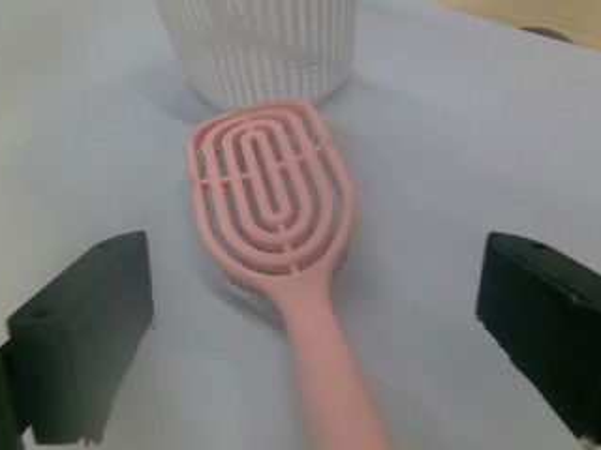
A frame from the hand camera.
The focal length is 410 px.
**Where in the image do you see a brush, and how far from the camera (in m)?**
(273, 188), 0.193 m

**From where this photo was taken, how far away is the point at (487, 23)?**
0.293 m

